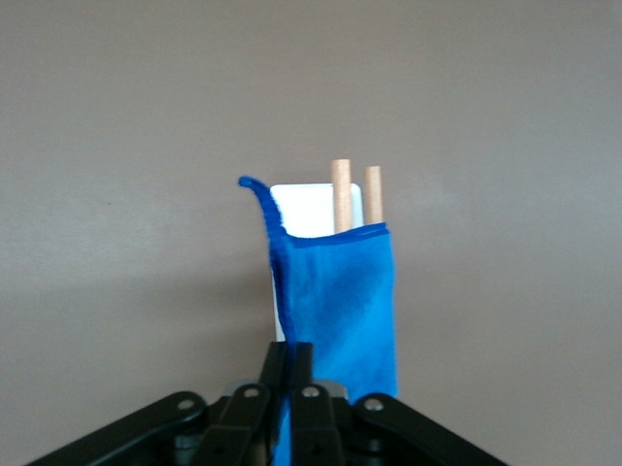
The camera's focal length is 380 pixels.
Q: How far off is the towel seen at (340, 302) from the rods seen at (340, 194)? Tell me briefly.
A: Somewhere around 13.8 cm.
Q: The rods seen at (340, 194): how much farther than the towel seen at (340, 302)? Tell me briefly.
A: 12.2 cm farther.
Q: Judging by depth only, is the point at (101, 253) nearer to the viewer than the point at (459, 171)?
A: yes
